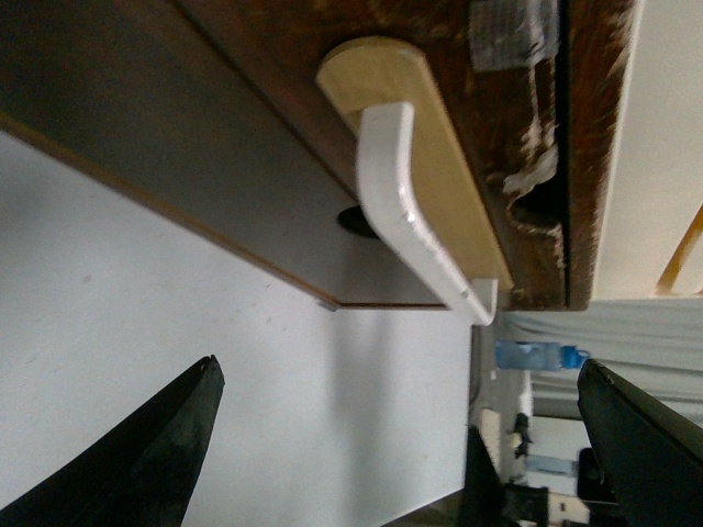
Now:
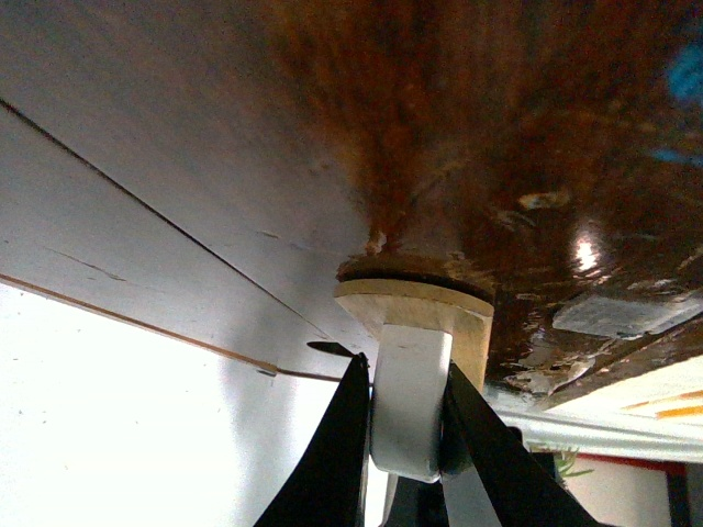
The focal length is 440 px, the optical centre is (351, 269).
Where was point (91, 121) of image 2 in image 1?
out of view
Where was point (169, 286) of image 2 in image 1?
[219, 146]
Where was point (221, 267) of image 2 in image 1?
[245, 94]
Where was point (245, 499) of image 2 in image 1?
[317, 423]
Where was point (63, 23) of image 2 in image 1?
out of view
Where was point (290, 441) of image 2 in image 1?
[356, 382]
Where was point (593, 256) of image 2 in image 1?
out of view
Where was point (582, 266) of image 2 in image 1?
out of view
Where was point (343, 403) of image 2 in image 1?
on the gripper
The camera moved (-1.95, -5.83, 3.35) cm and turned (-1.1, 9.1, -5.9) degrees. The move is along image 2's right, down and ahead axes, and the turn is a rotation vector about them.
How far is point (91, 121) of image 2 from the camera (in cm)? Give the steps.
In image 1: out of view, so can't triangulate
Depth ≈ 4.5 cm
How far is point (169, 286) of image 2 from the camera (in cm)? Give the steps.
In image 1: (219, 146)
Lens distortion: small
Corrected for the turn = (219, 146) rotated by (1.1, -9.1, 5.9) degrees = (153, 111)
Disparity in y = 111 - 286 = -175 px
Pixels from centre = 111 - 269 = -158 px
Depth = (focal length · move down - pixels from centre · move ahead) / disparity = (440 · (-5.83) - (-158) · 3.35) / (-175) = (-2565.2 - (-529.3)) / (-175) = -2035.9 / (-175) = 11.6 cm
